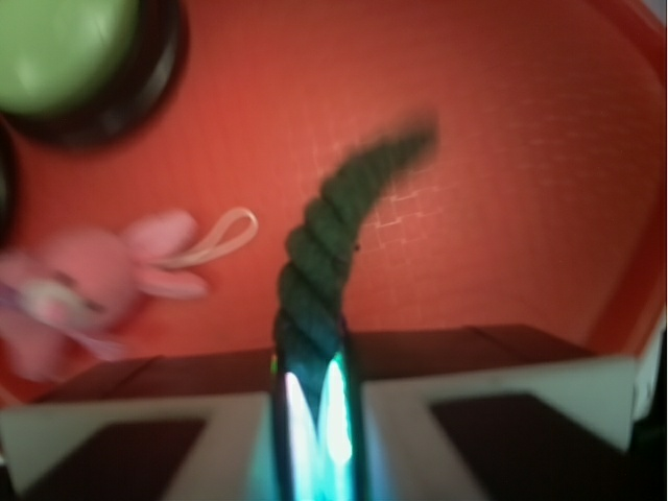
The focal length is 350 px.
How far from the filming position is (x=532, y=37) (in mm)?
129

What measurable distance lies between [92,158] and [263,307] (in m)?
0.091

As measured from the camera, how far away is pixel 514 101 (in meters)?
0.130

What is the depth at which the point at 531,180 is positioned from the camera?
5.15 inches

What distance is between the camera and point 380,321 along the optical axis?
0.437 feet

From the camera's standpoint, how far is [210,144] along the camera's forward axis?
132mm

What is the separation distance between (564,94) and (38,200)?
220 mm

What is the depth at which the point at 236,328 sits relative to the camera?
0.441 feet

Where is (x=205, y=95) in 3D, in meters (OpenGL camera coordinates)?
(-0.044, 0.062, -0.131)

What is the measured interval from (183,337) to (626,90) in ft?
0.694

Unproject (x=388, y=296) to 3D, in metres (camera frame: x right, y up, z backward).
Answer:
(0.028, -0.016, -0.133)

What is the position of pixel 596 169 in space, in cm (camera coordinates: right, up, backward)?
(11.3, 3.5, -13.1)

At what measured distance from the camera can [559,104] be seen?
0.130 meters

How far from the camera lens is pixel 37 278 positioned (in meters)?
0.105

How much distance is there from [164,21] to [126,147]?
49mm

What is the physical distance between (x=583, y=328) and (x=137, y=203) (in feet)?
0.612

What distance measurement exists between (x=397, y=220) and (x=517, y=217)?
48 millimetres

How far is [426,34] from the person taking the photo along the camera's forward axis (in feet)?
0.424
